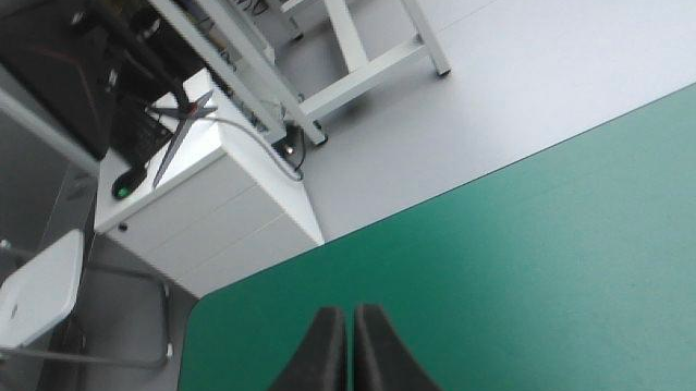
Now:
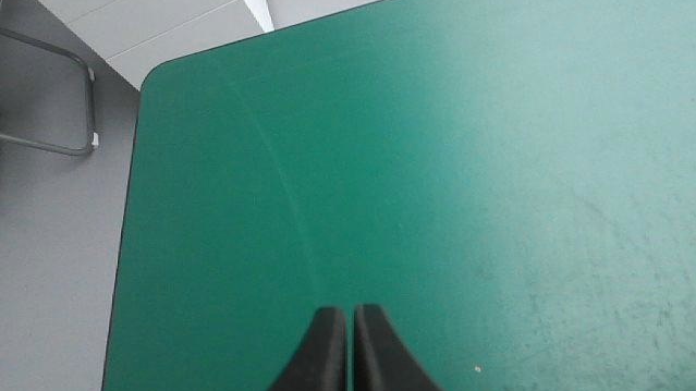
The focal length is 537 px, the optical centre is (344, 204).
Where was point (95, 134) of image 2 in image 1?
[169, 345]
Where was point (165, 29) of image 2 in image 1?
[223, 247]
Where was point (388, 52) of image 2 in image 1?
[375, 268]
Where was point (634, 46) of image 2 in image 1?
[568, 242]
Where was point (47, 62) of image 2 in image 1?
[129, 285]
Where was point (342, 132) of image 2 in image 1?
hidden
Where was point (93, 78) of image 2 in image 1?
[168, 294]
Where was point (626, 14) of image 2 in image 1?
[559, 216]
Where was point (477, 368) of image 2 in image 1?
out of view
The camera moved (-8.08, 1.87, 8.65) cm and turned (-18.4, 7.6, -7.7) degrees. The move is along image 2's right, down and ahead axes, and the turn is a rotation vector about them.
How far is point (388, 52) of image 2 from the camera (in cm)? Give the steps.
In image 1: (375, 268)
Lens distortion: small
Without the rotation = (375, 268) rotated by (18.4, -7.6, 7.7) degrees = (306, 93)
Disparity in x = 306 − 388 = -82 px
Pixels from centre = 306 − 344 = -38 px
Depth = (focal length × move right − pixels from centre × move ahead) / disparity = (537 × (-8.08) − (-38) × 8.65) / (-82) = (-4338.96 − (-328.7)) / (-82) = -4010.26 / (-82) = 48.9 cm
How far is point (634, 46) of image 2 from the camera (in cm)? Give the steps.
In image 1: (568, 242)
Lens distortion: small
Without the rotation = (568, 242) rotated by (18.4, -7.6, 7.7) degrees = (496, 94)
Disparity in x = 496 − 634 = -138 px
Pixels from centre = 496 − 344 = 152 px
Depth = (focal length × move right − pixels from centre × move ahead) / disparity = (537 × (-8.08) − 152 × 8.65) / (-138) = (-4338.96 − 1314.8) / (-138) = -5653.76 / (-138) = 41.0 cm
